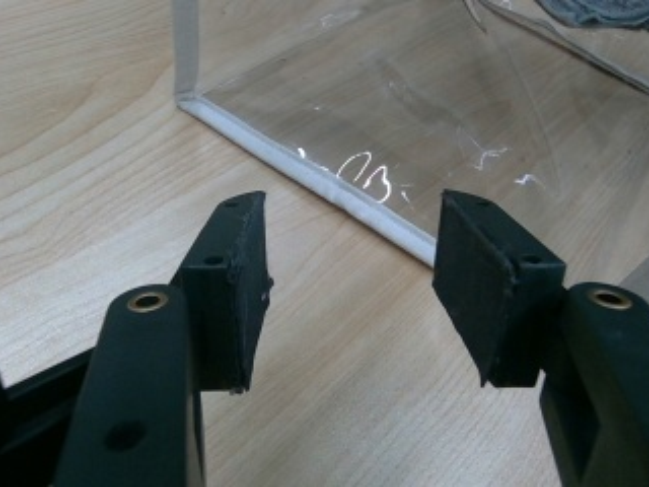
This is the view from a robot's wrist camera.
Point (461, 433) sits 14.5 cm from the camera.
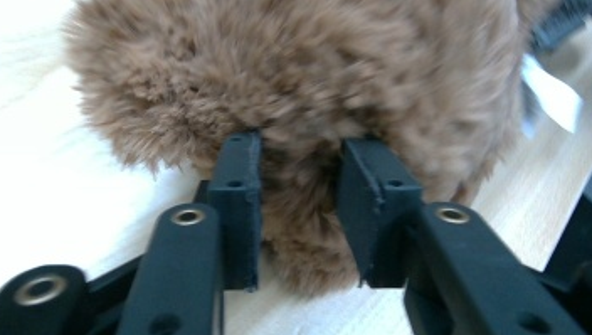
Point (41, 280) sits 5.9 cm from the camera.
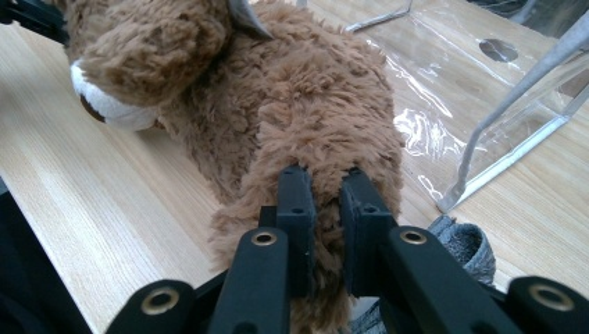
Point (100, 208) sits 24.4 cm from the camera.
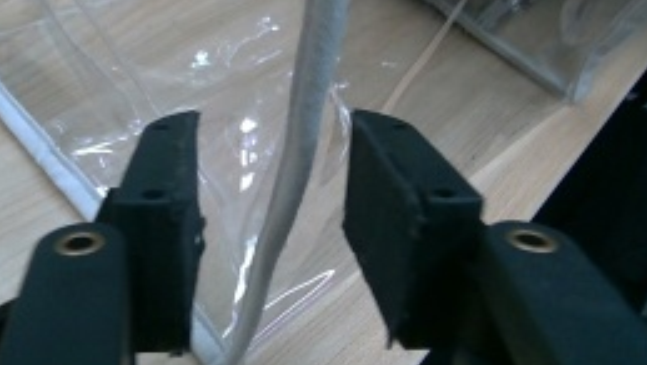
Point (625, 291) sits 32.0 cm from the camera.
